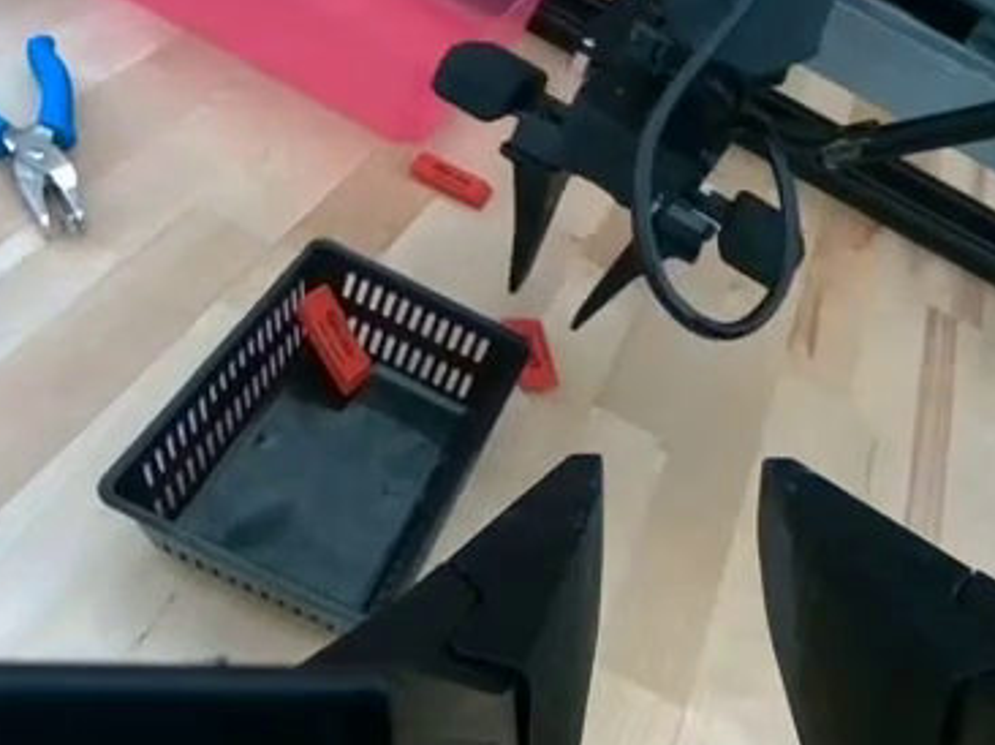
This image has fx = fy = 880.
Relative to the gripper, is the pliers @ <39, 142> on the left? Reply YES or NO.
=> YES
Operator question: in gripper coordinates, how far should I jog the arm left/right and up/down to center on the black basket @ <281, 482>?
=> You'd move 149 mm left and 135 mm down.
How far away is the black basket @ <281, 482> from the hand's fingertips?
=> It's 316 mm.
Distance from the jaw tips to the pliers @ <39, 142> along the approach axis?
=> Approx. 344 mm.
